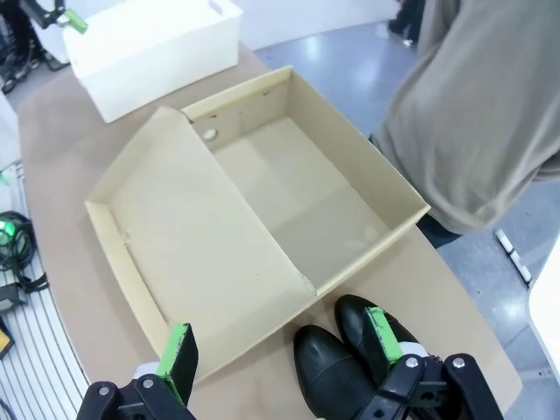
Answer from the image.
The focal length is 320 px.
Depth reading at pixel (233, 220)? Roughly 39.6 centimeters.
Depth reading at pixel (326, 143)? Roughly 55.3 centimeters.
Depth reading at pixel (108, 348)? Roughly 40.3 centimeters.
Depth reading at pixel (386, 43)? Roughly 248.1 centimeters.
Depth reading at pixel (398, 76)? Roughly 225.3 centimeters.
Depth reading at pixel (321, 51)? Roughly 229.5 centimeters.
